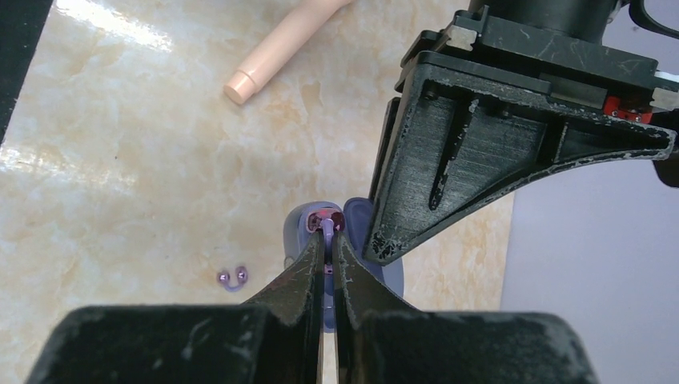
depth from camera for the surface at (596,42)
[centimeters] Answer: 13.8 centimeters
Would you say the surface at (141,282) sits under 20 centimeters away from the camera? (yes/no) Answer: No
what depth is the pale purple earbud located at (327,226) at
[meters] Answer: 0.147 meters
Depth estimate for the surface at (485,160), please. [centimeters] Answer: 14.1 centimeters
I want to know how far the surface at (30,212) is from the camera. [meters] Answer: 0.268 meters
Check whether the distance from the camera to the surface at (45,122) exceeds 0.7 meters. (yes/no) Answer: No
